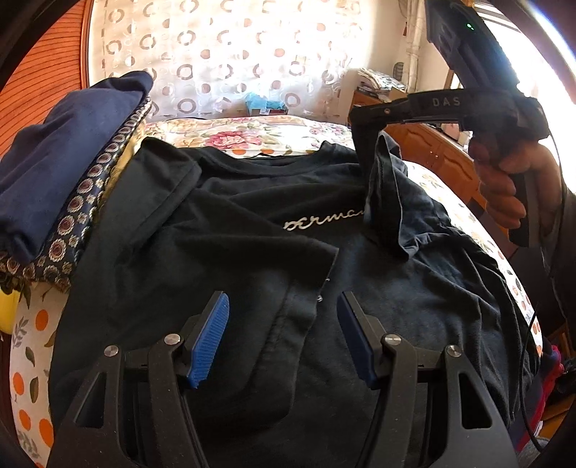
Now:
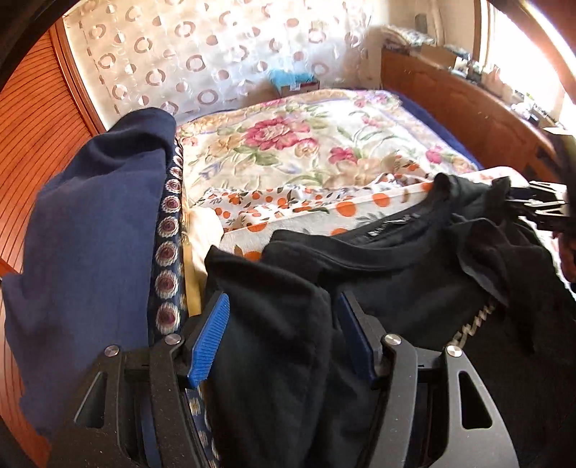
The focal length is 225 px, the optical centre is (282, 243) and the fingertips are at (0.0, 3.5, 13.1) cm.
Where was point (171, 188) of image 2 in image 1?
[134, 118]
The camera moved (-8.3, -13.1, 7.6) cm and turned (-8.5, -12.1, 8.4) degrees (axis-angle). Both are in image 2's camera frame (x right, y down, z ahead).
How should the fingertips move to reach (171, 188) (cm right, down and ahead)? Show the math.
Match in image 1: (134, 118)
Lens distortion: too large to triangulate
Estimated depth ~ 14.3 cm
Right of the camera ~ -7.9 cm
Down from the camera ~ -3.9 cm
Offset = (right, down, depth) - fingertips = (-7.9, -3.9, 14.3) - (0.0, 3.5, 13.1) = (-7.9, -7.4, 1.2) cm
Between the fingers? no
